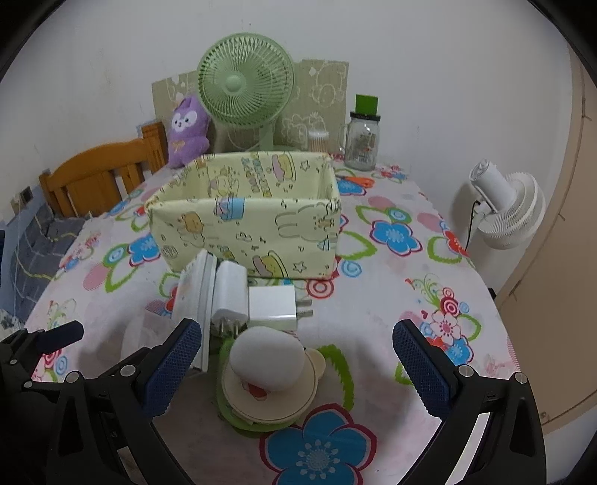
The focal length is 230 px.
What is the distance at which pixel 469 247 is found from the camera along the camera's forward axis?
83.7cm

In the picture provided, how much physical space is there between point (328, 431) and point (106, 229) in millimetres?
491

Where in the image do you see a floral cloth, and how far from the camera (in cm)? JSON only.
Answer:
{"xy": [367, 329], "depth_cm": 20.4}

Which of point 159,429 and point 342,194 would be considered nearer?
point 159,429

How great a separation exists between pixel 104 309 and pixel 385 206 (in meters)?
0.462

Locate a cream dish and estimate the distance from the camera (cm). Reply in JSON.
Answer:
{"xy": [285, 404], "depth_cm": 13.8}

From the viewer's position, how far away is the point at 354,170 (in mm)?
509

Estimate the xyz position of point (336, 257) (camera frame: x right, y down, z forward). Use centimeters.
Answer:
(4.9, 0.2, 28.0)

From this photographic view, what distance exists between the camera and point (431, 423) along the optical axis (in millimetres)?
127

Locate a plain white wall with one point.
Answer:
(428, 56)

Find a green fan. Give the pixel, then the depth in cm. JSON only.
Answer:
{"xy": [244, 80], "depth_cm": 32.3}

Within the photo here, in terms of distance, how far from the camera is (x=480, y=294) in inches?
8.90

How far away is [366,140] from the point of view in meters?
0.457

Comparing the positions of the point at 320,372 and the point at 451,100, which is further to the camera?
the point at 451,100

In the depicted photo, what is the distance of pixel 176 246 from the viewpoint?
22.3 cm

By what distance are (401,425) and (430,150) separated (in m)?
0.728

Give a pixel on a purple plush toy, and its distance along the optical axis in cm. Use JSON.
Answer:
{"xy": [186, 128], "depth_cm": 49.4}

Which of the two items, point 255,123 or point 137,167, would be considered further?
point 137,167

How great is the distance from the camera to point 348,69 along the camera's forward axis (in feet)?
1.494

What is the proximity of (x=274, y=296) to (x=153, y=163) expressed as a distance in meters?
0.695

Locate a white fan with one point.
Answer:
[511, 212]

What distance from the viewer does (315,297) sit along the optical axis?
234 millimetres

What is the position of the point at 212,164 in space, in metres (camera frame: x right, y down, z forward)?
(-0.125, -0.136, 0.307)
